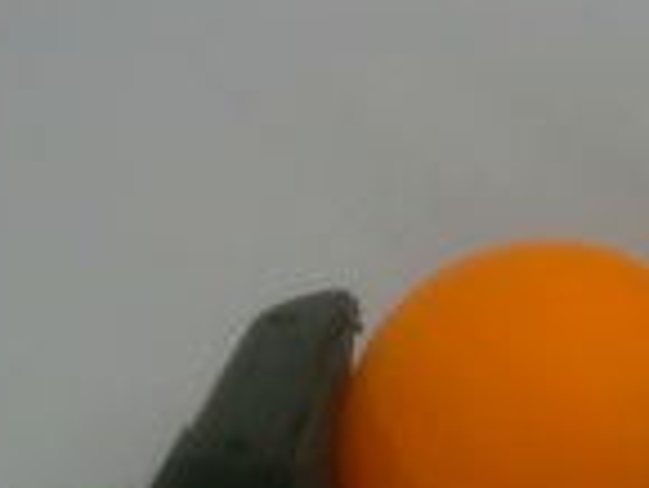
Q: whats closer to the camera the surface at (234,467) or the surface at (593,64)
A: the surface at (234,467)
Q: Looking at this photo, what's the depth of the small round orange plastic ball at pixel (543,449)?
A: 68 millimeters
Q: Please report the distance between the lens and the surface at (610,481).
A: 67 millimeters
